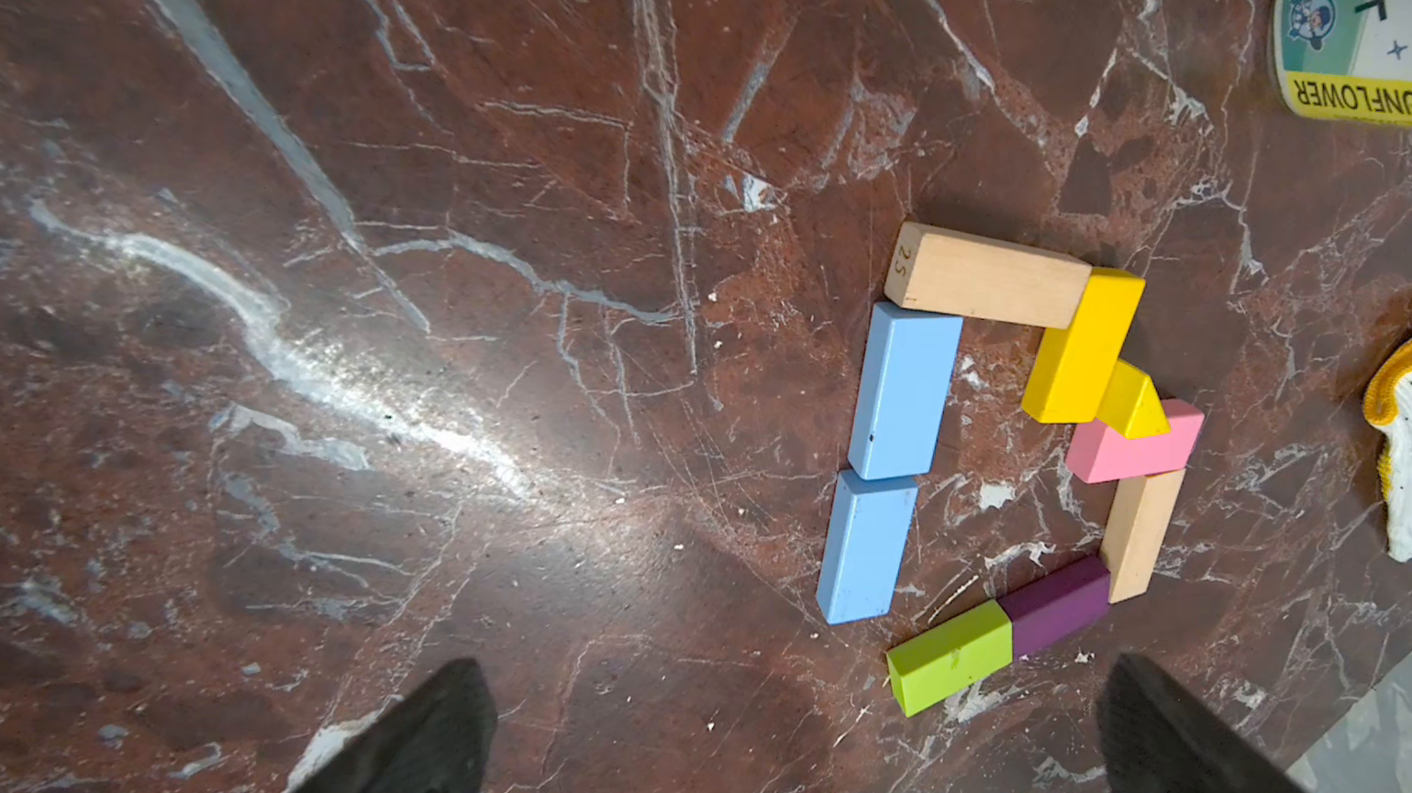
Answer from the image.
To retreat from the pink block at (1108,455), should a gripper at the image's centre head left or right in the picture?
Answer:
left
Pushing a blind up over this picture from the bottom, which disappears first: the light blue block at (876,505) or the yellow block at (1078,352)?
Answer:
the light blue block
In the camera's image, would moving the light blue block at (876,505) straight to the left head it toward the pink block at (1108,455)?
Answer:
no
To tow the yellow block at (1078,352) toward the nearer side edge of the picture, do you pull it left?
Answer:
no
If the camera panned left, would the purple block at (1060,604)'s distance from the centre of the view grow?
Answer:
yes
